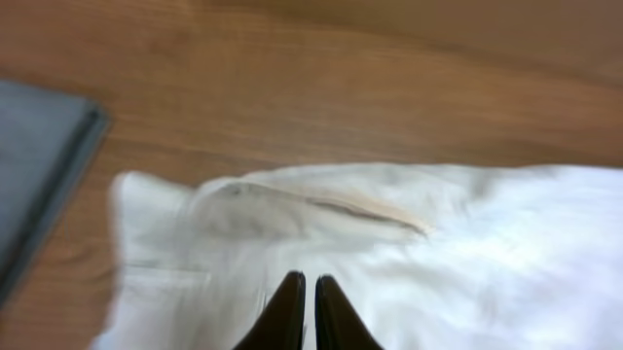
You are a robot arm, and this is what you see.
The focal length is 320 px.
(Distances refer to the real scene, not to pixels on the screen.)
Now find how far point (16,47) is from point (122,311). approx. 0.248 m
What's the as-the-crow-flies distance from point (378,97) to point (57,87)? approx. 0.285 m
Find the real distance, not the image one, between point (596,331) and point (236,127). approx. 0.351 m
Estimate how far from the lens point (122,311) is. approx. 0.206 m
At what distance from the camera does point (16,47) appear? approx. 0.271 m
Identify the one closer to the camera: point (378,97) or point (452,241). point (452,241)
